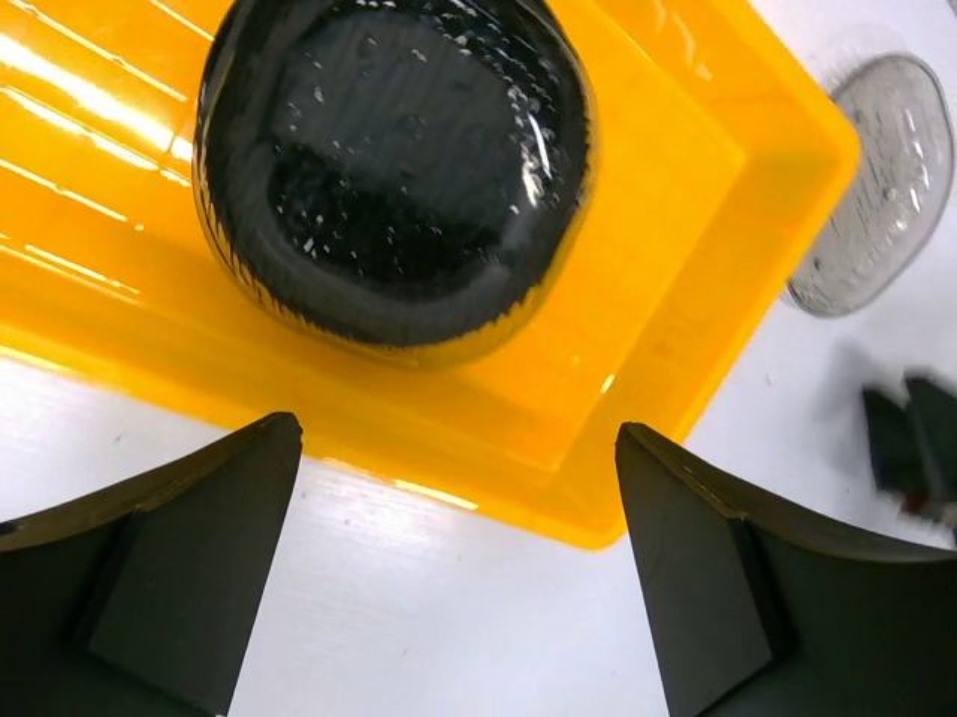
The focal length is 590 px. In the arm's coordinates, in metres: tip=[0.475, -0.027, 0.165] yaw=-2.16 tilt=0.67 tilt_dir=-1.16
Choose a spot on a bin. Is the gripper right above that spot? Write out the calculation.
Bin: at (703, 224)
Spot straight below the gripper: (369, 332)
Offset right in the image ≈ 0.204 m
Offset up in the image ≈ 0.030 m
Image right, in the arm's axes = (cos(yaw), sin(yaw)) = (cos(-2.16), sin(-2.16)) = (-0.556, -0.831)
Image up, in the arm's axes = (-sin(yaw), cos(yaw)) = (0.831, -0.556)
Move = offset right * image right + offset up * image up = 0.204 * (-0.556, -0.831) + 0.030 * (0.831, -0.556) = (-0.088, -0.186) m
New position = tip + move = (0.475, -0.027) + (-0.088, -0.186) = (0.387, -0.213) m
Length of the move = sqrt((-0.088)^2 + (-0.186)^2) = 0.206 m
Lined up (within 0.02 m)? 0.206 >= 0.02, so no
